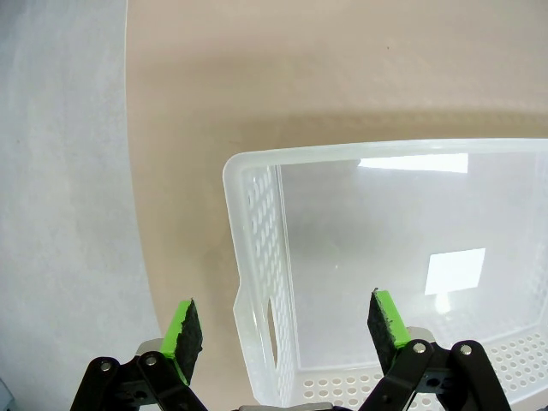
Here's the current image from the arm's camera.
- How far off is point (486, 267) from whoever took this picture in mm? No need to be exact.
- About 203 millimeters.
- Depth of point (296, 281) from the viewer in mm? No need to be exact.
- About 218 millimeters.
- Distance of point (531, 128) from the lens in mm? No need to be exact.
- About 165 millimeters.
